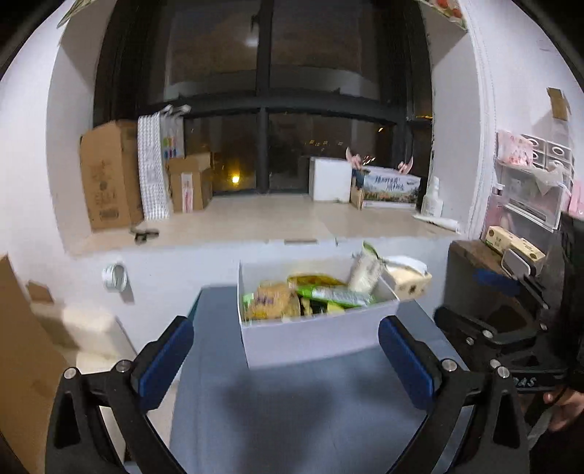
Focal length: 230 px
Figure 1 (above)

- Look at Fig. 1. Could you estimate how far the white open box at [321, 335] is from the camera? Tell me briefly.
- Roughly 14.0 inches from the viewpoint.
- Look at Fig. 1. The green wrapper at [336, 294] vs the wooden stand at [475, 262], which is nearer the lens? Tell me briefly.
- The green wrapper.
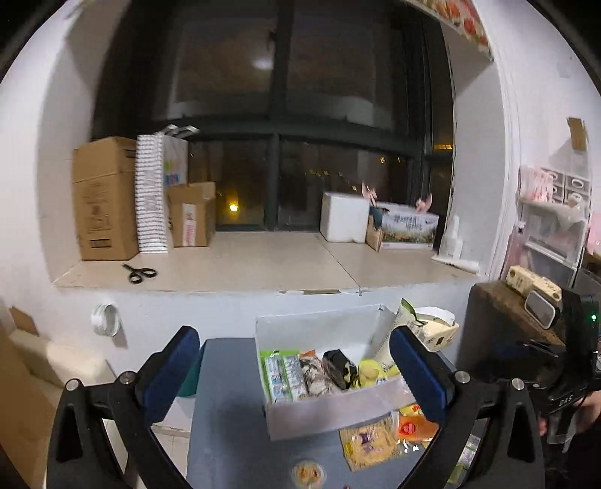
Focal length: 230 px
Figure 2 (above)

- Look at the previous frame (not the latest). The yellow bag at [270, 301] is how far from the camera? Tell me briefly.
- Around 15.6 inches.
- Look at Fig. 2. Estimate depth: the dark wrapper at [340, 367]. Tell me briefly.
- About 15.8 inches.
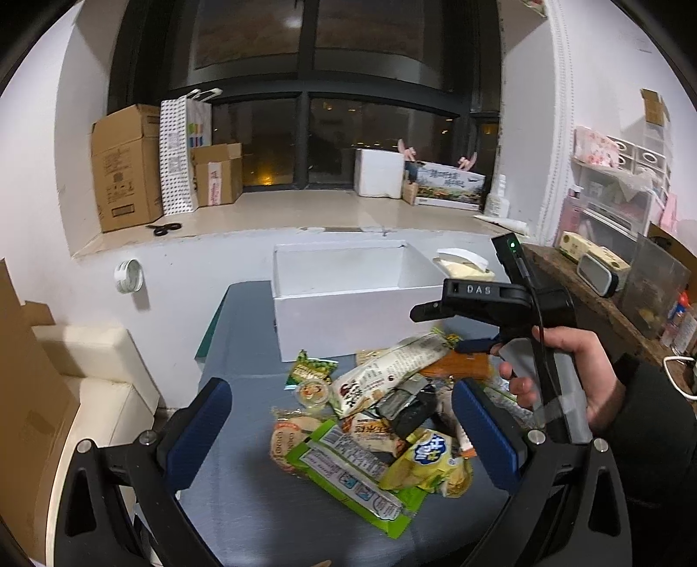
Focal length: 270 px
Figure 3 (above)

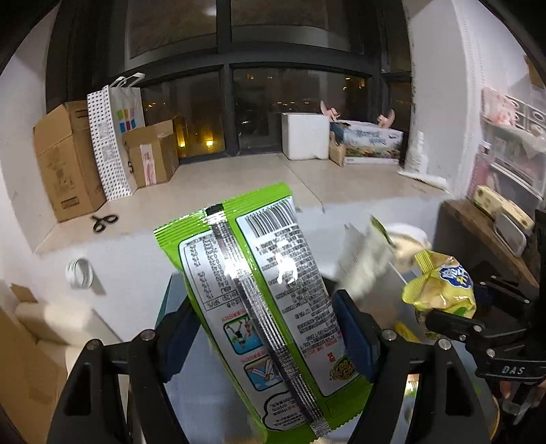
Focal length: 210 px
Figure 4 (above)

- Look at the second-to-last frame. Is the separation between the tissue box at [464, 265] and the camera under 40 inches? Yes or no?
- yes
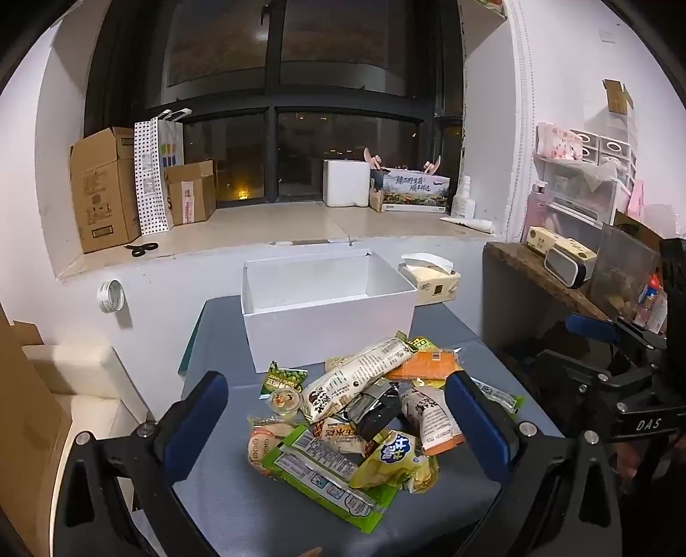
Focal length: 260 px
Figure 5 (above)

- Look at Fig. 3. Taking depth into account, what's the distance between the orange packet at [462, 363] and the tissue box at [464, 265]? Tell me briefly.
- approx 10.6 inches
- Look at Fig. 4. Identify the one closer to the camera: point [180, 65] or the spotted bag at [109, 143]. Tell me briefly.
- The spotted bag at [109, 143], I think.
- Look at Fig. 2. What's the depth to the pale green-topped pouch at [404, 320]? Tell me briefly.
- Looks like 15.0 inches.
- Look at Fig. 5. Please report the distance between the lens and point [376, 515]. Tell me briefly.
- About 8.4 inches from the camera.
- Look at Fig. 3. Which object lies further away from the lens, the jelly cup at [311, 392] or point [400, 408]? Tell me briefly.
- The jelly cup at [311, 392], I'd say.
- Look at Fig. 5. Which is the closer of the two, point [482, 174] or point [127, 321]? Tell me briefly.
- Looks like point [127, 321].
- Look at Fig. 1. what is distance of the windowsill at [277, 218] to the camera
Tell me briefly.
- Close to 28.6 inches.
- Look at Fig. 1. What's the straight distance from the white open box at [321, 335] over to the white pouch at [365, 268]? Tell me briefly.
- roughly 6.8 inches
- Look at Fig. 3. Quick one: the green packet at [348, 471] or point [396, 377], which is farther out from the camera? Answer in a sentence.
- My answer is point [396, 377].
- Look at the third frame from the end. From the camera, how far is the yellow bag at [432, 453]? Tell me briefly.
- About 9.1 inches.
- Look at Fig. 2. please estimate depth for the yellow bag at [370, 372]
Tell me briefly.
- Approximately 12.7 inches.
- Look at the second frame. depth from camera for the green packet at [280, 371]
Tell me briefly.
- Around 14.4 inches.
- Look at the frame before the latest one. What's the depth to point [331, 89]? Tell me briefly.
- Depth: 30.2 inches.
